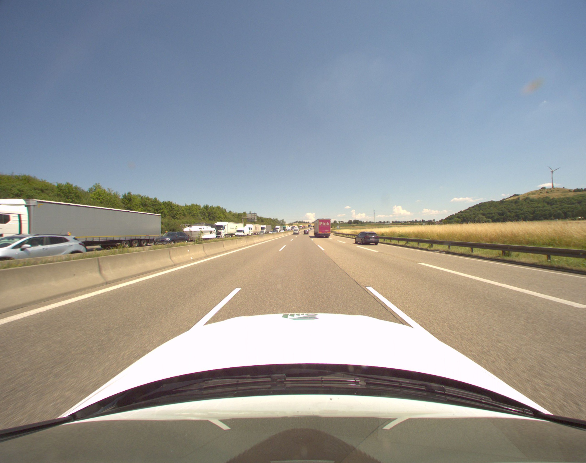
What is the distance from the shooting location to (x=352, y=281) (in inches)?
261

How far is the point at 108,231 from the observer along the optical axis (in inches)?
835

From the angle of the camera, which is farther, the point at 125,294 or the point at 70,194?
the point at 70,194

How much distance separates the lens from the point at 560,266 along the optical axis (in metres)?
8.25

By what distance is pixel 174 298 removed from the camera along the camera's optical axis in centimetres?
513

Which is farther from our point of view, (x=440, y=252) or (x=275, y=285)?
(x=440, y=252)

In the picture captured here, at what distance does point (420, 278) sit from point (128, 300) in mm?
7980

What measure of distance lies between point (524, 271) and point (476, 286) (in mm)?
4158

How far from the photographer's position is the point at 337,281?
6.67 m

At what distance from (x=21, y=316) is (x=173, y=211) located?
73.7 metres

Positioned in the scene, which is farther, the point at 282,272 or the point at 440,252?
the point at 440,252

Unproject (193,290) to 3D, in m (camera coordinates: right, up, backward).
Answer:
(-2.74, -1.57, -5.81)

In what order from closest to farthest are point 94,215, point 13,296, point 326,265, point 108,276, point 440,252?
point 13,296, point 108,276, point 326,265, point 440,252, point 94,215

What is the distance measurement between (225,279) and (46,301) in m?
3.97

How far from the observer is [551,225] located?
42.5 feet

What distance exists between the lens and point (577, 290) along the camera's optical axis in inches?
215

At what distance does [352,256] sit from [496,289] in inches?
295

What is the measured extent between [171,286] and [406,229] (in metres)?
27.3

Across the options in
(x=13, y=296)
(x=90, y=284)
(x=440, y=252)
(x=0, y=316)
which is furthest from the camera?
(x=440, y=252)

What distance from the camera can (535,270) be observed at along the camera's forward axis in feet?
26.9

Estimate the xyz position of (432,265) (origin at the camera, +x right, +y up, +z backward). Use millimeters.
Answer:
(5906, -1515, -9564)

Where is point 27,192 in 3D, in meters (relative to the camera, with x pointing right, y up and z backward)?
(-40.15, 5.58, -32.67)

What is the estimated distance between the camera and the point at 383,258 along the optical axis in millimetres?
11933
